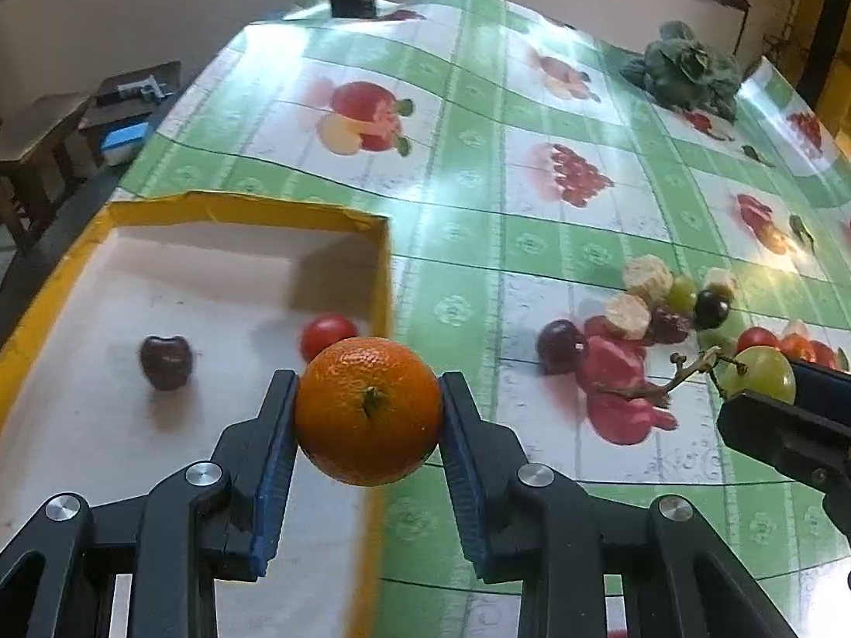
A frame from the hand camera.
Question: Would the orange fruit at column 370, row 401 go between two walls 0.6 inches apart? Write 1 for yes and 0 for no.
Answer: 0

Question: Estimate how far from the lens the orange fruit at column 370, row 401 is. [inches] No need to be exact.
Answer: 4 inches.

